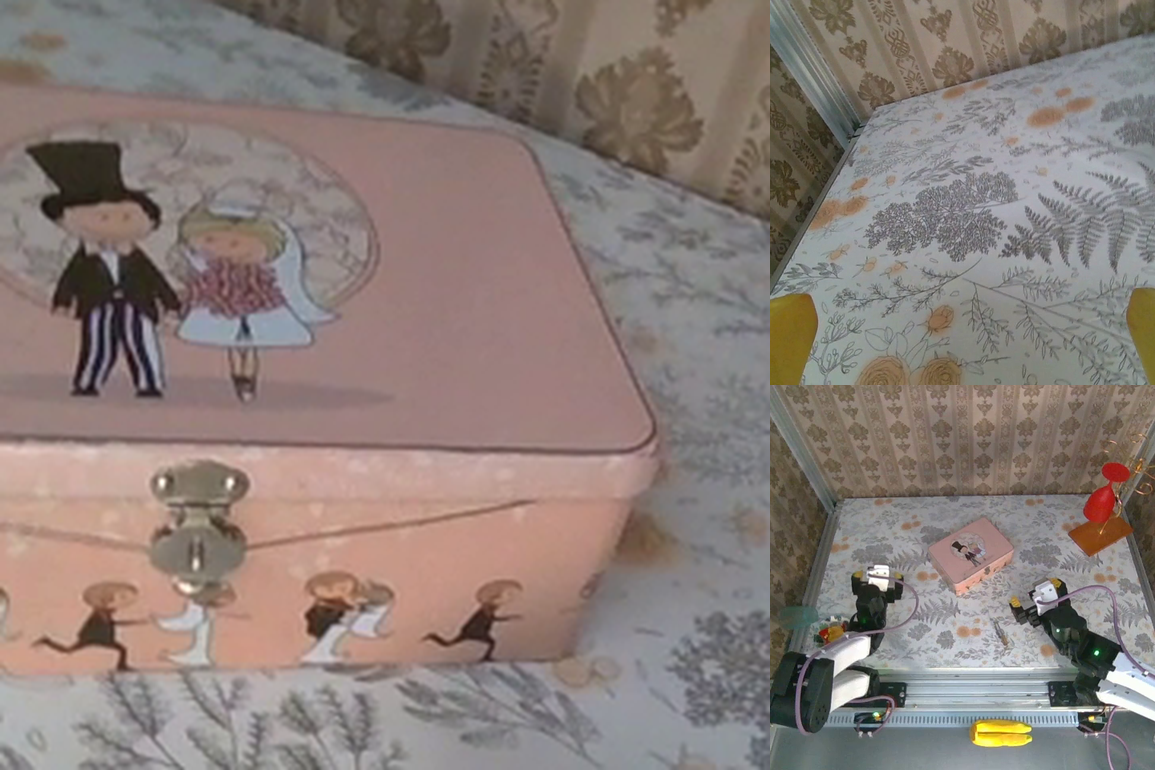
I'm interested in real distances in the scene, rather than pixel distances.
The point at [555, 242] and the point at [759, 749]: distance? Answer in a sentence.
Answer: I get 16.8 centimeters.
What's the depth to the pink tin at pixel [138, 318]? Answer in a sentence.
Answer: I'd estimate 32.8 centimeters.
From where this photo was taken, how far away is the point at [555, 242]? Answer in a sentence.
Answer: The point at [555, 242] sits about 39.4 centimeters away.
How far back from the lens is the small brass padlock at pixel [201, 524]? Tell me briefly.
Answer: Depth: 30.3 centimeters.
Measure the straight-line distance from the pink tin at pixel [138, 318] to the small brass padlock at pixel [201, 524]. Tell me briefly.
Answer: About 6.0 centimeters.
